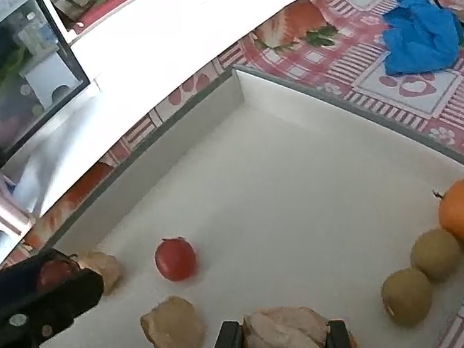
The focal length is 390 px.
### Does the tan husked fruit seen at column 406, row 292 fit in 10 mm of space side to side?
No

